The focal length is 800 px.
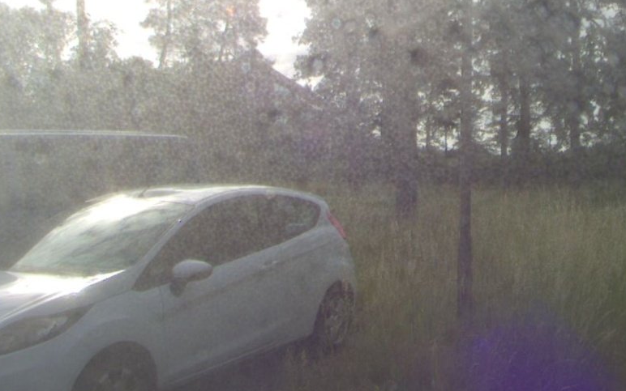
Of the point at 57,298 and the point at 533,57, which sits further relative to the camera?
the point at 533,57

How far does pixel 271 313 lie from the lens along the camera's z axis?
20.0 feet

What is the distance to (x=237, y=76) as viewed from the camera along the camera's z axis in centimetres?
6779

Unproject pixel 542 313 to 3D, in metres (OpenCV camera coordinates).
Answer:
(1.52, 0.75, 5.14)

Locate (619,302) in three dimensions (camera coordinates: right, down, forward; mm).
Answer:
(2327, 782, 5872)

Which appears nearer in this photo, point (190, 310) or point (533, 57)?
point (190, 310)

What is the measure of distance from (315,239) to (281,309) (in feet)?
2.43

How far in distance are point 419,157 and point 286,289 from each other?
39.4 feet

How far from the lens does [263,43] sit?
208 ft

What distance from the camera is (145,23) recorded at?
6882 centimetres

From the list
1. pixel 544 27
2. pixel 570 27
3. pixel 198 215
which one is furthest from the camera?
pixel 570 27

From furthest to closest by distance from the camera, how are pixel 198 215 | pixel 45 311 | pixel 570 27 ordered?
pixel 570 27, pixel 198 215, pixel 45 311

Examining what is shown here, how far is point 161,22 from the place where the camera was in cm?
6779

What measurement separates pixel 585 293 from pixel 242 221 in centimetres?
265

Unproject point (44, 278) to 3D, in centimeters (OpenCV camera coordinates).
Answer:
(-165, 49, 512)

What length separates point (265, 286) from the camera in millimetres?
6016

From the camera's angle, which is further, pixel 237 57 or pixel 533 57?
pixel 237 57

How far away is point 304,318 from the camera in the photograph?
6.52 m

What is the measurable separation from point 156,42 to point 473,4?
64778mm

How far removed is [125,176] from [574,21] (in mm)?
42825

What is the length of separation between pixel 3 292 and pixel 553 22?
1734 inches

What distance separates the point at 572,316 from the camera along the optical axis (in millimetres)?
4920

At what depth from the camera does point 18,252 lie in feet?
19.4
